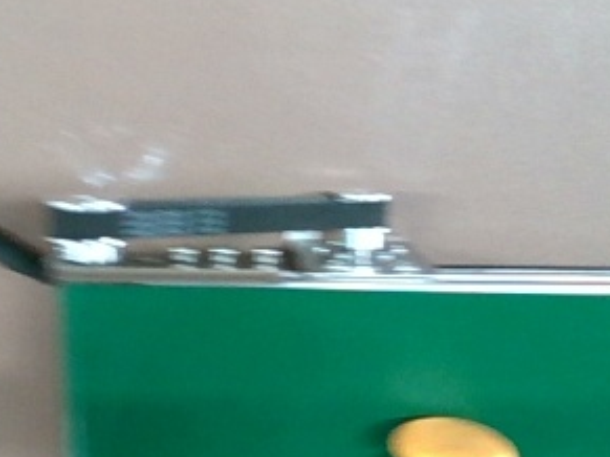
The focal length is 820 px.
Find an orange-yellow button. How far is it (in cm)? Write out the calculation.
Position in the image: (453, 451)
Endpoints: (390, 453), (518, 453)
Apparent size = 518 - 390 = 128 px
Physical size: about 4.5 cm
Distance = focal length * physical size / apparent size = 820 * 4.5 / 128 = 28.8 cm
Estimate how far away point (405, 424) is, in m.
0.29
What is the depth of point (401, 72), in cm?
33.1
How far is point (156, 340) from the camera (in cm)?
28.4
